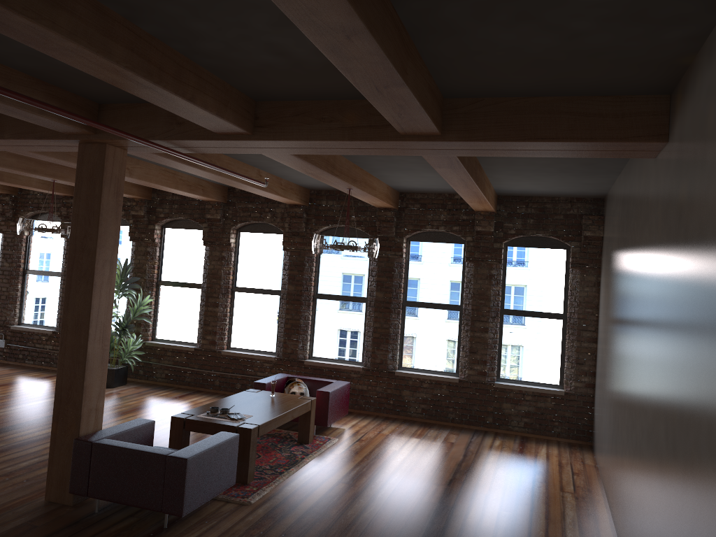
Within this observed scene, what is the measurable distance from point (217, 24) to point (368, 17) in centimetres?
111

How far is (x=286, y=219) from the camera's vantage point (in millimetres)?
9967

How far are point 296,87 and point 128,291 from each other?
268 inches

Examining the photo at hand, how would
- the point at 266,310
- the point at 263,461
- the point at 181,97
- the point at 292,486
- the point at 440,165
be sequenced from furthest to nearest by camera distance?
the point at 266,310 > the point at 263,461 > the point at 292,486 > the point at 440,165 > the point at 181,97

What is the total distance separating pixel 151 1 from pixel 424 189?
6.27 m

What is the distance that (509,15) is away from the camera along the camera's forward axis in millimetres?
2944

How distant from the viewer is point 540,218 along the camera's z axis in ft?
29.0

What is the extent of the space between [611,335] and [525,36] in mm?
4530

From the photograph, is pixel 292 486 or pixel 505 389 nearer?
pixel 292 486

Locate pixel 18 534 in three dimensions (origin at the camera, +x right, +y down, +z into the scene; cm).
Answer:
(-253, 219, 461)

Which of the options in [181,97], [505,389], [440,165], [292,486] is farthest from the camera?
[505,389]

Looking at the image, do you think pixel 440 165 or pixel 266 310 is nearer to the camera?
pixel 440 165

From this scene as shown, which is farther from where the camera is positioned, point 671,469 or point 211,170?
point 211,170

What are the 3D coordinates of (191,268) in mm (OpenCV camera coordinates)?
(-2877, 500, 10686)

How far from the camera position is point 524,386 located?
876 centimetres

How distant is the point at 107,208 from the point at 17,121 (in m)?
1.14

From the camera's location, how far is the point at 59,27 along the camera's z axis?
114 inches

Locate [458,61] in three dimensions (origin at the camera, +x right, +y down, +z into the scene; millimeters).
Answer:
(585, -1042, 3612)

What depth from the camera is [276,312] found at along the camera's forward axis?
33.2 feet

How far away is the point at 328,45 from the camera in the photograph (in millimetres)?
2769

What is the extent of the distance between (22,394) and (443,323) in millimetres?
6285

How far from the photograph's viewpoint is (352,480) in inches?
249

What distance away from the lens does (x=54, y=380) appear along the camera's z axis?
10242 millimetres
